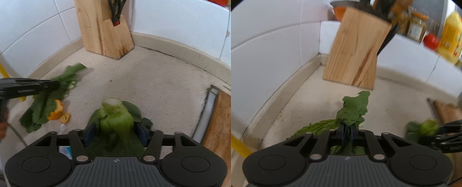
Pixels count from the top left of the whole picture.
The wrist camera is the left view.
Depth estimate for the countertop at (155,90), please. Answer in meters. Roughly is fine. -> 0.20m
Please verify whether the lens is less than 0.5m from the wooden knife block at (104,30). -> yep
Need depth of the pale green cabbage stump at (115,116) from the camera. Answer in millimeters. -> 109mm
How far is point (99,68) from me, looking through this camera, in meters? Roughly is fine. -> 0.28m
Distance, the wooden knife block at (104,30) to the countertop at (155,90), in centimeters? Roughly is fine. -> 18cm
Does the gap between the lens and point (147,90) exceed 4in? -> yep
